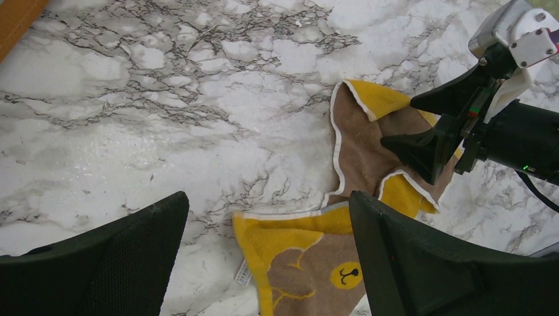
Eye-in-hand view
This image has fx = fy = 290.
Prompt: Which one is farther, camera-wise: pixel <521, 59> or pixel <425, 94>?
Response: Looks like pixel <425, 94>.

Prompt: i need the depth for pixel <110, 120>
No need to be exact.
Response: I'd estimate 26 centimetres.

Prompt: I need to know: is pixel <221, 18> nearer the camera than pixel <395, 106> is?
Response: yes

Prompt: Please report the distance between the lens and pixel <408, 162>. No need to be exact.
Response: It's 34 centimetres away.

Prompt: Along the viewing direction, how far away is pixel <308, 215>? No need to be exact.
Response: The depth is 34 centimetres.

